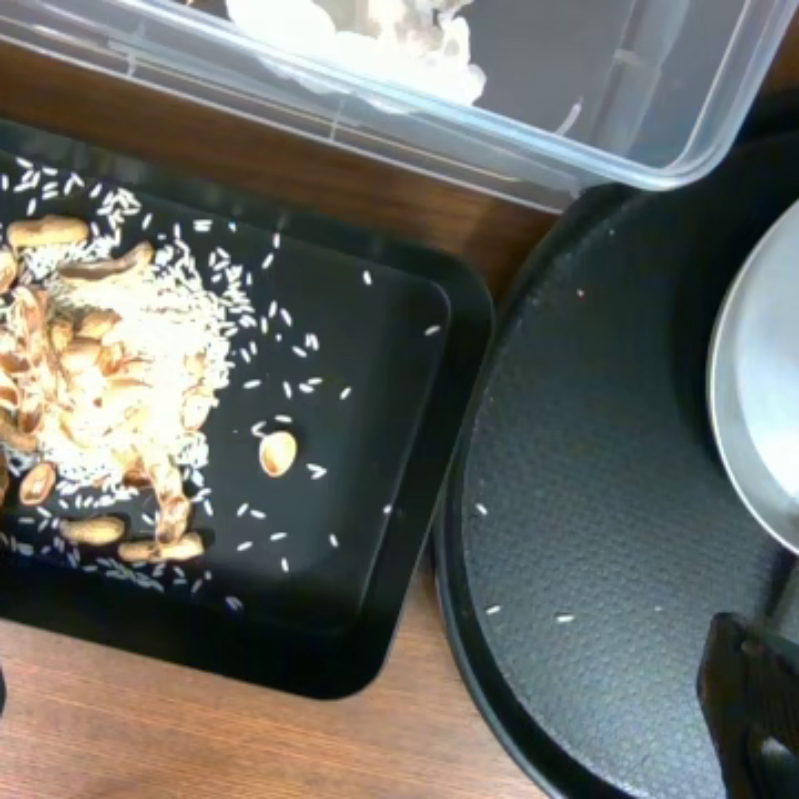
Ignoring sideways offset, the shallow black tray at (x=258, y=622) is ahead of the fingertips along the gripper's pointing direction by 18 cm.
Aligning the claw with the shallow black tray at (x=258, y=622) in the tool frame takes 4 cm left and 16 cm down.
